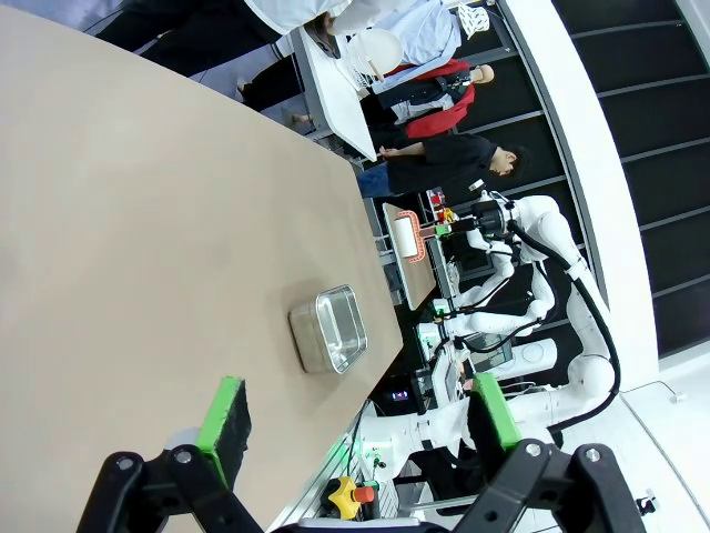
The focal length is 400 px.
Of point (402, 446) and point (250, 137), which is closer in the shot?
point (250, 137)

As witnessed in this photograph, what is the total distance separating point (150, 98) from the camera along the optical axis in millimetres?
413

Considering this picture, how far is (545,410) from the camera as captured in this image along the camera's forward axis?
2.865ft

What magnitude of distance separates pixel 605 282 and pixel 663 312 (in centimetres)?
86.0

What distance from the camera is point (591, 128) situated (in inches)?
139.15

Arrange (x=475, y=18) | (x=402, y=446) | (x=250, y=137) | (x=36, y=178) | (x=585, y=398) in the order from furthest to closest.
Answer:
(x=475, y=18), (x=402, y=446), (x=585, y=398), (x=250, y=137), (x=36, y=178)

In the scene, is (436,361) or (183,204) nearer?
(183,204)

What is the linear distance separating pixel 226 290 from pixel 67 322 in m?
0.231

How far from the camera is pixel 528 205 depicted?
0.997 metres

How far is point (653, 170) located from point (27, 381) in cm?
482.3

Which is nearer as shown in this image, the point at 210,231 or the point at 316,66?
the point at 210,231

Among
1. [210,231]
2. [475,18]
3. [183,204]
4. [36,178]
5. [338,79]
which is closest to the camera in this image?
[36,178]

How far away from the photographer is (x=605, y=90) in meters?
3.450

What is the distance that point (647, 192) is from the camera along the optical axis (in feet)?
11.236

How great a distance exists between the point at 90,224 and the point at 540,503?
374mm

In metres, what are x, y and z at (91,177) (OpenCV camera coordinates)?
(-0.246, -0.090, 0.315)

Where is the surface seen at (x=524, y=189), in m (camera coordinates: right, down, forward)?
(1.823, -0.893, 3.996)

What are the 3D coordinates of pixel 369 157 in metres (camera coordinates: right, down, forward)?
(0.065, -0.468, 1.586)

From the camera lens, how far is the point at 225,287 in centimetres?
47.9

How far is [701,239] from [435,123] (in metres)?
3.432

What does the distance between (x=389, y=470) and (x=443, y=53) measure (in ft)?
7.078

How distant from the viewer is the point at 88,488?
8.99 inches

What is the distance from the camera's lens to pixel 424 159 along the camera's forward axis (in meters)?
2.325
